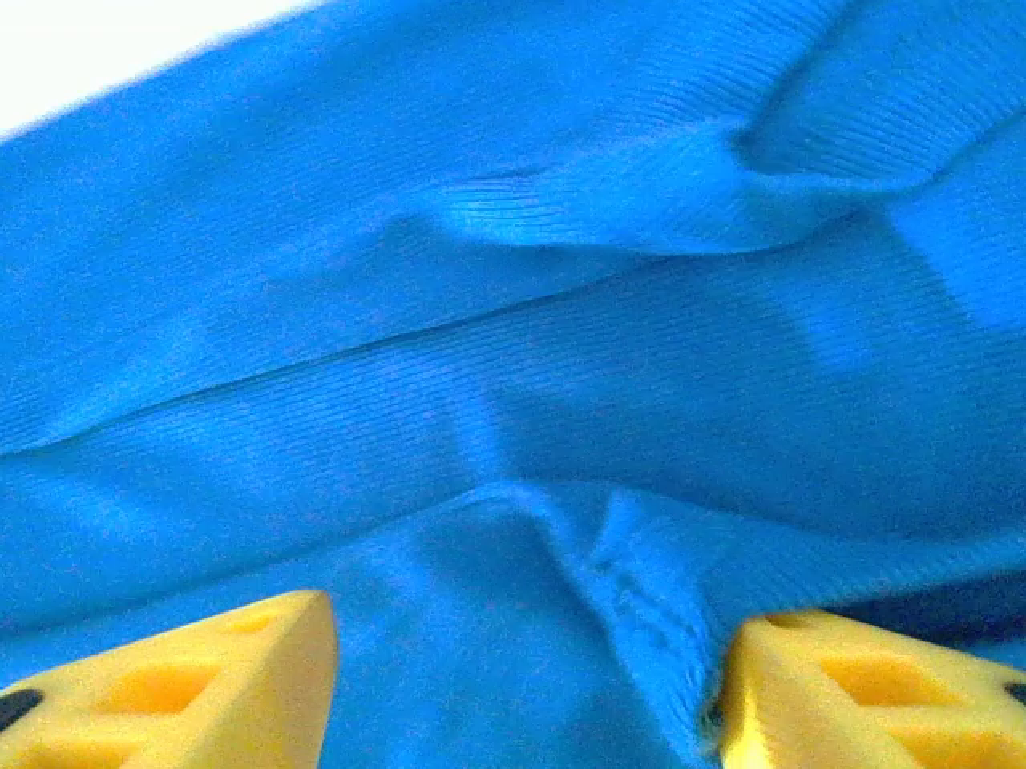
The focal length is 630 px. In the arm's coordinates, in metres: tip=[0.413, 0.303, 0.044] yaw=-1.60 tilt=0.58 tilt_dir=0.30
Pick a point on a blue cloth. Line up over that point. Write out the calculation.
Blue cloth: pixel (579, 335)
Spot straight below the gripper: (542, 585)
Gap right in the image ~ 0.009 m
Gap up in the image ~ 0.046 m
Image right, in the arm's axes = (cos(yaw), sin(yaw)) = (cos(-1.60), sin(-1.60)) = (-0.029, -1.000)
Image up, in the arm's axes = (-sin(yaw), cos(yaw)) = (1.000, -0.029)
Move = gap right * image right + gap up * image up = 0.009 * (-0.029, -1.000) + 0.046 * (1.000, -0.029) = (0.046, -0.010) m
New position = tip + move = (0.413, 0.303) + (0.046, -0.010) = (0.459, 0.293) m
Length of the move = sqrt(0.046**2 + (-0.010)**2) = 0.047 m
Lined up before the move (within 0.02 m)? 0.047 >= 0.02, so no
